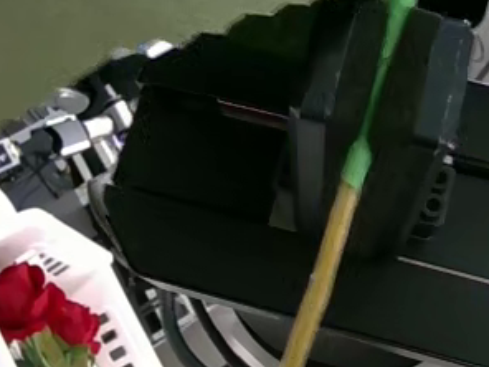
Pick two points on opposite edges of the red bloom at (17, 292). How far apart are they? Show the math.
Real size ≈ 7.1 cm
Endpoints: (5, 268), (37, 332)
Apparent size = √((37 − 5)² + (332 − 268)²) = 72 px
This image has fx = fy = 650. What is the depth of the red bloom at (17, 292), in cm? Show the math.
Distance = focal length × real size ÷ apparent size = 650 × 7.1 ÷ 72 = 64.1 cm
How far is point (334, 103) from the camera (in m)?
0.112
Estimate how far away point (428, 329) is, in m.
0.141
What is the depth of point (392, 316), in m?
0.142
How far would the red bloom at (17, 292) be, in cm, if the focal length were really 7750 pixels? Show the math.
Distance = focal length × real size ÷ apparent size = 7750 × 7.1 ÷ 72 = 764.2 cm
